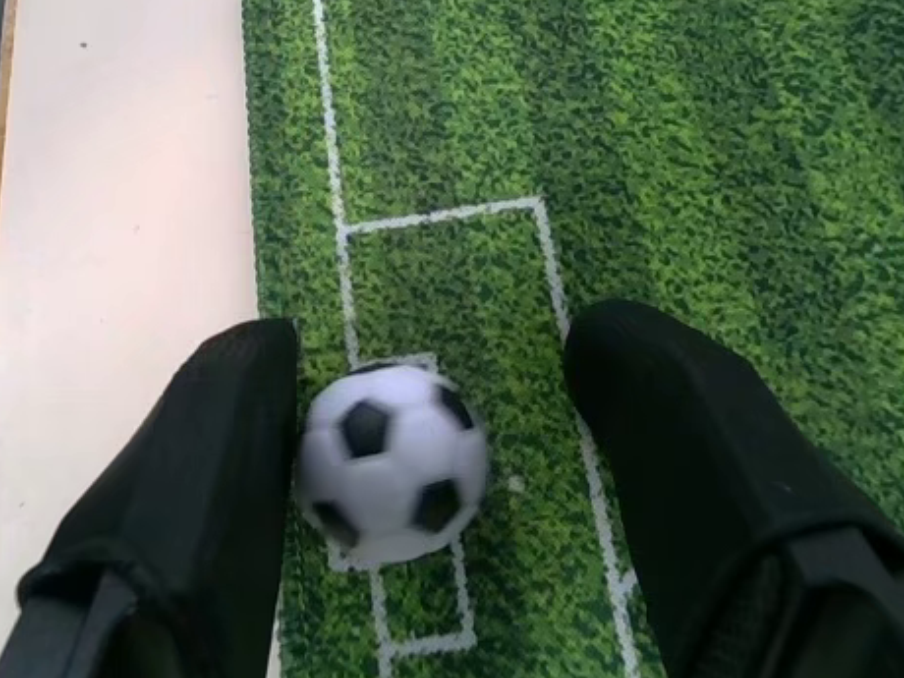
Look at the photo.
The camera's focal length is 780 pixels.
**Question:** How wide is the soccer ball at (x=394, y=445), for grasping purposes?
a) 1 centimetre
b) 4 centimetres
c) 2 centimetres
**Answer:** c)

